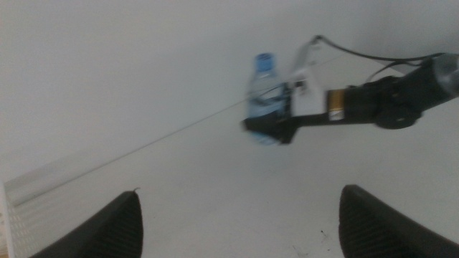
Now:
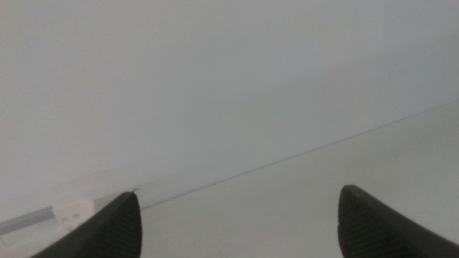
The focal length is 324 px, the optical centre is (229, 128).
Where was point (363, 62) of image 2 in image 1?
[260, 24]
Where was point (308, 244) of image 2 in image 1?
[222, 192]
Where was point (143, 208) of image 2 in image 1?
[61, 185]
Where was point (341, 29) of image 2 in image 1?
out of view
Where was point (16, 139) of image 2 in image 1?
out of view
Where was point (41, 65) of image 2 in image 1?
out of view
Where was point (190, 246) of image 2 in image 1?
hidden
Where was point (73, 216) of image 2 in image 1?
out of view
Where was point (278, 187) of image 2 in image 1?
[194, 147]
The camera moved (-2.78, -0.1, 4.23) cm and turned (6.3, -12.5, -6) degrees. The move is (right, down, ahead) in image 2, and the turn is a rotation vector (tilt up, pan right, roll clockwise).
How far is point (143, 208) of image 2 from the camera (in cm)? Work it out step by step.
In image 1: (61, 185)
Lens distortion: small
With the camera's turn undone = (61, 185) rotated by (-6.3, 12.5, 6) degrees = (134, 203)
Shift in x = 134 - 143 = -9 px, too small to triangulate
Depth ≈ 62.7 cm
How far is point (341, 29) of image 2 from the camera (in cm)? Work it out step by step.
In image 1: out of view, so can't triangulate
Depth ≈ 58.8 cm
